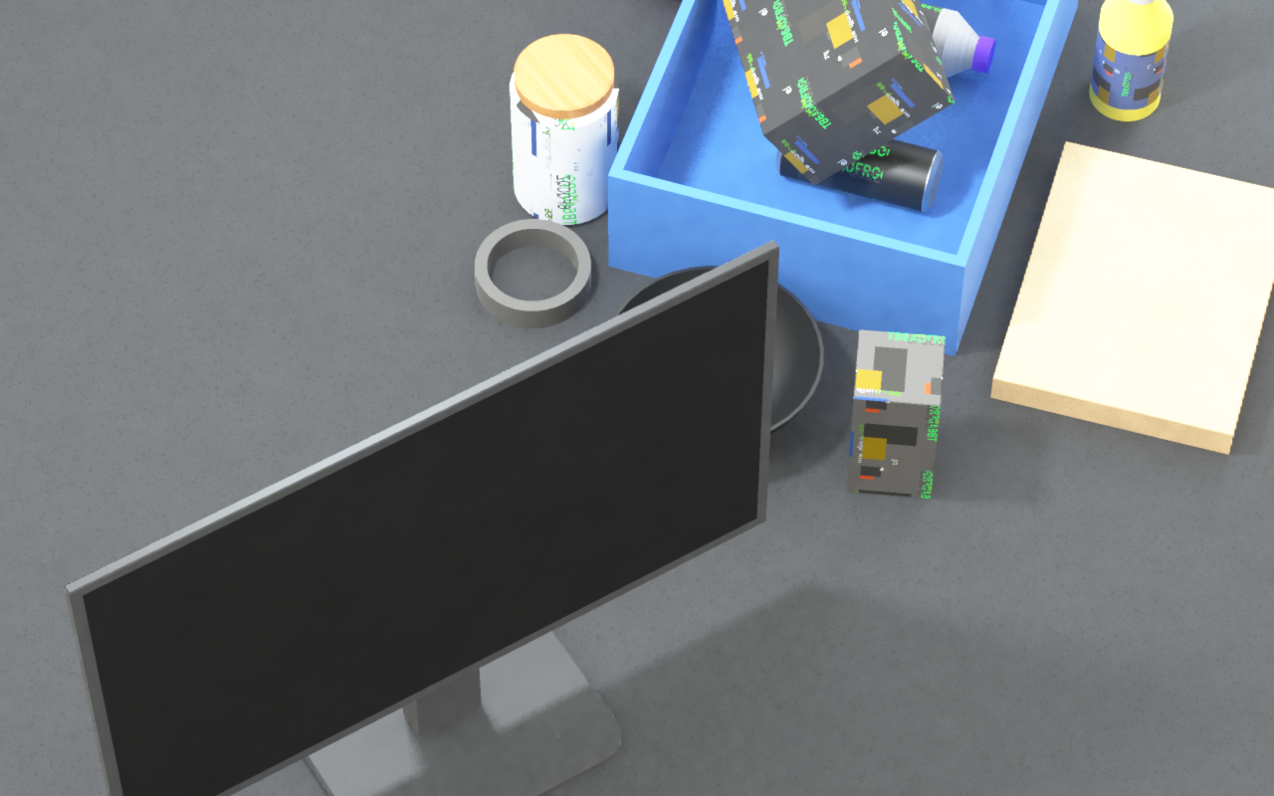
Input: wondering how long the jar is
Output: 0.17 m
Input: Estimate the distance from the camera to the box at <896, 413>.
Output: 3.12 m
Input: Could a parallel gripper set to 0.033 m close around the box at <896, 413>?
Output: No
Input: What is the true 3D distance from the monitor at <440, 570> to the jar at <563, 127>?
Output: 0.52 m
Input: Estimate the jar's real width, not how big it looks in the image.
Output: 0.09 m
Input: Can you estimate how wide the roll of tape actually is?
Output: 0.10 m
